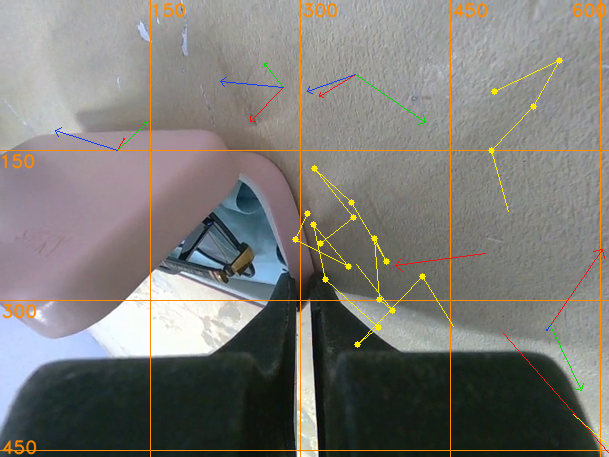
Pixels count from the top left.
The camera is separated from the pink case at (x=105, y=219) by 9.7 centimeters.
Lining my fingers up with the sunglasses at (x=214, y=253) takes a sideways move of 4.0 centimeters left.
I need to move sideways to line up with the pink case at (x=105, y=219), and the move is 5.2 centimeters left.
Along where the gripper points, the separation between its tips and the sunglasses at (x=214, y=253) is 1.2 centimeters.
